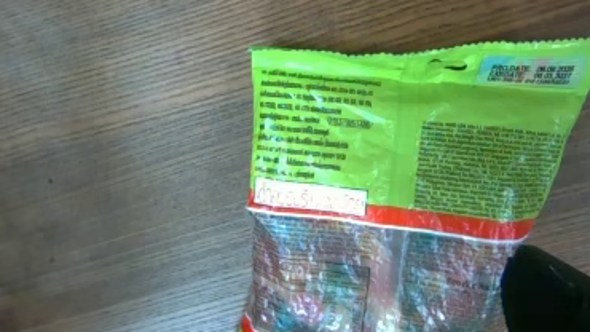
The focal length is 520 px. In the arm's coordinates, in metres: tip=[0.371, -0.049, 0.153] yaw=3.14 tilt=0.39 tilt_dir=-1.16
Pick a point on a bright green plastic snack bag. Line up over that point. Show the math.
Bright green plastic snack bag: pixel (412, 141)
Where the gripper would land: (296, 138)
Offset right in the picture ~ 0.049 m
Offset up in the picture ~ 0.000 m
Picture right, in the arm's axes = (cos(yaw), sin(yaw)) = (cos(3.14), sin(3.14)) = (-1.000, 0.002)
Picture up, in the arm's axes = (-sin(yaw), cos(yaw)) = (-0.002, -1.000)
Move = offset right * picture right + offset up * picture up = 0.049 * (-1.000, 0.002) + 0.000 * (-0.002, -1.000) = (-0.049, 0.000) m
New position = tip + move = (0.371, -0.049) + (-0.049, 0.000) = (0.322, -0.049) m
Length of the move = sqrt((-0.049)**2 + 0.000**2) = 0.049 m
Lined up to begin with (within 0.02 m)? 0.049 >= 0.02, so no
